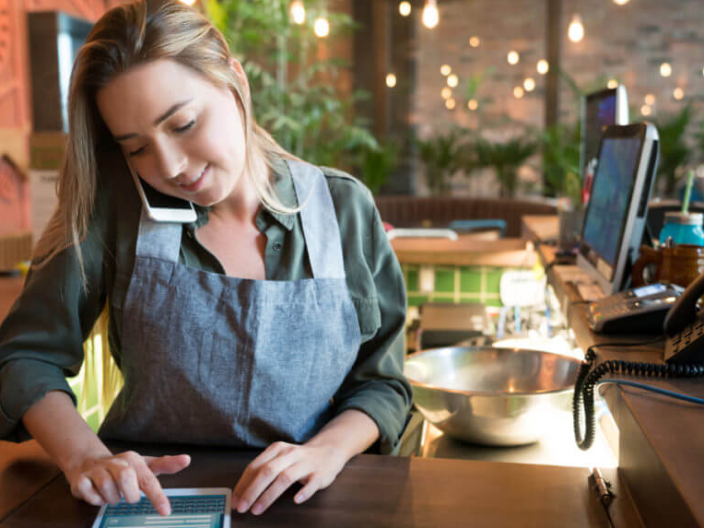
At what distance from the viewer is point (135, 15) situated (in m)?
1.13

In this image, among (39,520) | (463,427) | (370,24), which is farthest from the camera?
(370,24)

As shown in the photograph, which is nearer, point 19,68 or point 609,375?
point 609,375

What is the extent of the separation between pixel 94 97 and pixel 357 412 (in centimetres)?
64

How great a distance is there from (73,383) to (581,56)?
608 cm

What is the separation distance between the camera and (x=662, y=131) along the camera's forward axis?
606cm

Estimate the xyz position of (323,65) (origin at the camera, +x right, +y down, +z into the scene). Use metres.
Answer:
(-0.23, -1.67, 6.31)

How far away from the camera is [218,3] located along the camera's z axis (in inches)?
291

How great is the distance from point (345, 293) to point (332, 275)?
4 centimetres

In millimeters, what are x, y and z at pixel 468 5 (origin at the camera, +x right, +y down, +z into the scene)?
(1132, -2508, 7188)

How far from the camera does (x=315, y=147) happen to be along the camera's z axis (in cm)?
673

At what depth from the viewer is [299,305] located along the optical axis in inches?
45.6

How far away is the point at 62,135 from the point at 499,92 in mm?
5416

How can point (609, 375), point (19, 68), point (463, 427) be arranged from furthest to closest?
point (19, 68) → point (463, 427) → point (609, 375)

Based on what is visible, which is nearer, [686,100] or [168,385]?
[168,385]

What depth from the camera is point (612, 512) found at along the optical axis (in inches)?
34.3

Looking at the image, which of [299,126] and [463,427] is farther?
[299,126]

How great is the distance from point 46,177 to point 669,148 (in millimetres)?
5208

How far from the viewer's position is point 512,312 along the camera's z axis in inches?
89.3

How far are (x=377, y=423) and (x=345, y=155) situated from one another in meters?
6.35

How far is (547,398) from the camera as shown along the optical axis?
48.7 inches

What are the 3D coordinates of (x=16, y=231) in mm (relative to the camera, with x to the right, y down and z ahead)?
(-2344, -224, 5280)

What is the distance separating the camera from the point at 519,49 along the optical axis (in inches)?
282
